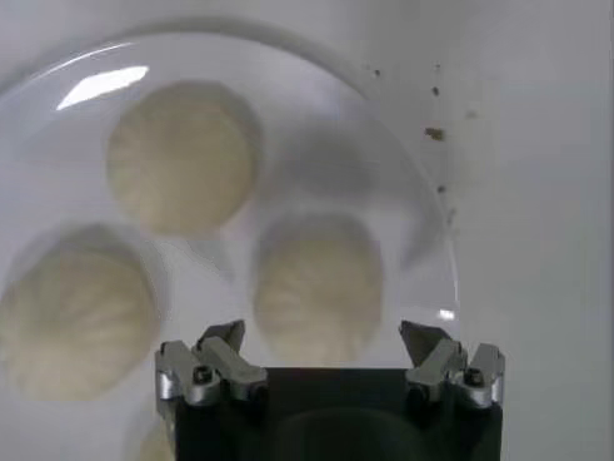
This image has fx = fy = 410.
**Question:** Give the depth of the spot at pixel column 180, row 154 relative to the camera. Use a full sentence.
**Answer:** Relative to the camera, the spot at pixel column 180, row 154 sits at a depth of 9.2 in.

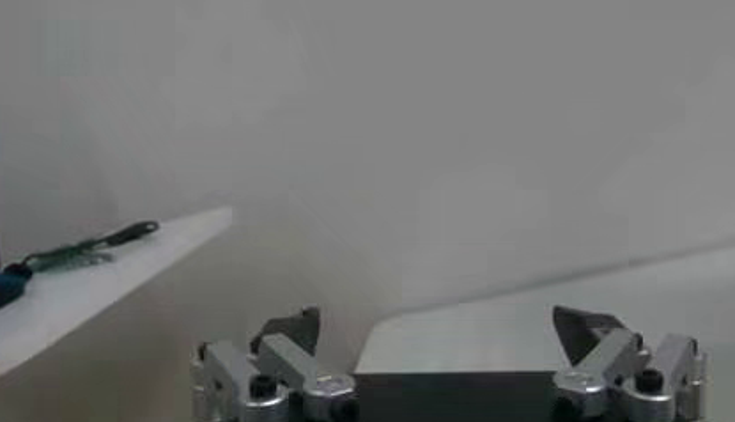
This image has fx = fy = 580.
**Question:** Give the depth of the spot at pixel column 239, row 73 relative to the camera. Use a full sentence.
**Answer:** Relative to the camera, the spot at pixel column 239, row 73 sits at a depth of 28.8 in.

